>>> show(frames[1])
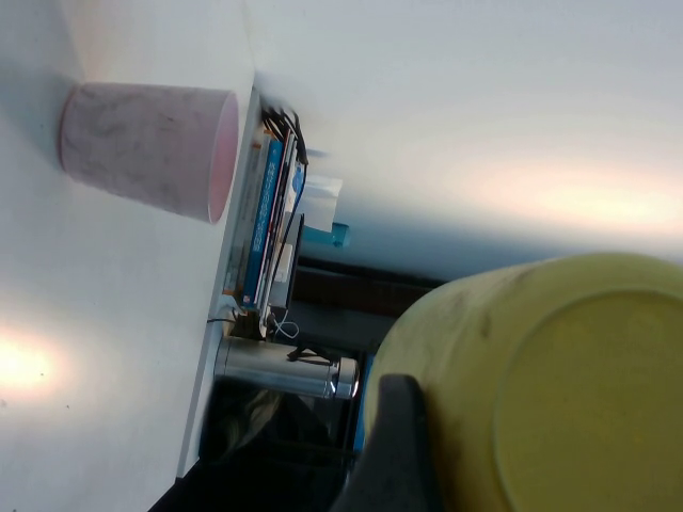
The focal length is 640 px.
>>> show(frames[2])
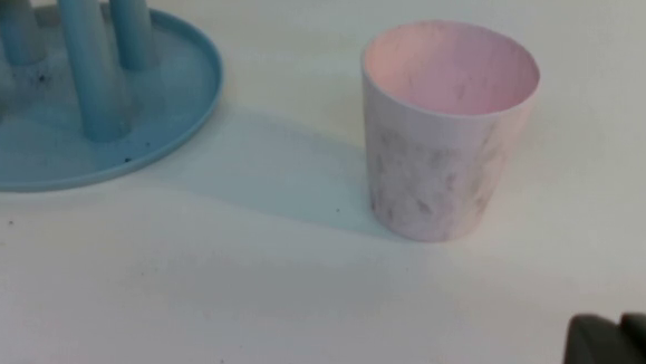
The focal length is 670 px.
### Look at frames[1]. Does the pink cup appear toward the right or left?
Left

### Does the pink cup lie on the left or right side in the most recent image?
Right

